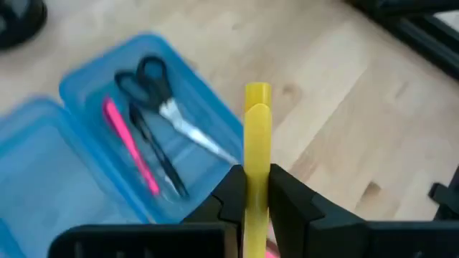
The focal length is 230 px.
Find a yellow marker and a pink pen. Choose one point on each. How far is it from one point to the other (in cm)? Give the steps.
Yellow marker: at (256, 136), depth: about 9.5 cm
Pink pen: at (130, 146), depth: about 26.8 cm
Gap in the image plane: about 12.8 cm
Depth gap = 26.8 - 9.5 = 17.3 cm
Total distance = sqrt(gap in the image plane^2 + depth gap^2) = sqrt(12.8^2 + 17.3^2) = 21.5 cm
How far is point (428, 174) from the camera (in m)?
0.328
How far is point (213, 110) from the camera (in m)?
0.300
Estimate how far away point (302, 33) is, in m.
0.381
